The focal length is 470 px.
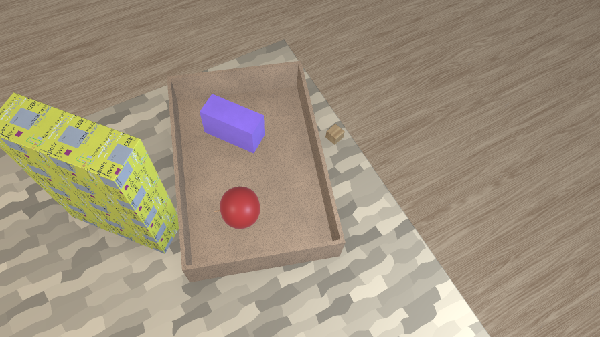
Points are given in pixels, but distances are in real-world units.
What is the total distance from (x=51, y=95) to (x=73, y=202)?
1244 millimetres

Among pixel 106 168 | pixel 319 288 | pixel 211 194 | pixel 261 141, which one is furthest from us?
pixel 261 141

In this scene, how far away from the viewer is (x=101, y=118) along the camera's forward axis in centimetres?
93.2

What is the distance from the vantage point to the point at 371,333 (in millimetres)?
768

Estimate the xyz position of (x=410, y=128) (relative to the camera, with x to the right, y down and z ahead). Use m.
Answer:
(0.418, -0.154, 1.786)

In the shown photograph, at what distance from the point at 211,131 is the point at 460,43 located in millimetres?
1452

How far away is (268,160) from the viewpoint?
35.57 inches

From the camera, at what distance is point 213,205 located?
2.806 feet

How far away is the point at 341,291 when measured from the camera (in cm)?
79.8

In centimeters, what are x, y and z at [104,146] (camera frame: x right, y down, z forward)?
(-23.8, -2.6, 57.3)

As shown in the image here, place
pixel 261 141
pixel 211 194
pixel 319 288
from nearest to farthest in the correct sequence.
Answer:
1. pixel 319 288
2. pixel 211 194
3. pixel 261 141

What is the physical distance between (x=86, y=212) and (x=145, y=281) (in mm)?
149

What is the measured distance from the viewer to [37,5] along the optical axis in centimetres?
198.0

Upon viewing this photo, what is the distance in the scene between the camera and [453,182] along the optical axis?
1.69 meters

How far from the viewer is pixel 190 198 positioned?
859mm

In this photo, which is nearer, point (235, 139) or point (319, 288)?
point (319, 288)

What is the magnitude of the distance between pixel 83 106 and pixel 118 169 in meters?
1.36

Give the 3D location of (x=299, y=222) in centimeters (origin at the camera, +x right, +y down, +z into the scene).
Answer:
(-0.1, 9.7, 84.8)

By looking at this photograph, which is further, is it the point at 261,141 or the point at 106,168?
the point at 261,141

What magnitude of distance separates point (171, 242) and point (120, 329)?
6.25 inches

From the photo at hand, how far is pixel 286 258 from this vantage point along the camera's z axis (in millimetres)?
775

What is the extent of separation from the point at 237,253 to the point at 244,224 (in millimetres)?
61

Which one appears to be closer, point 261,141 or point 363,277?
point 363,277
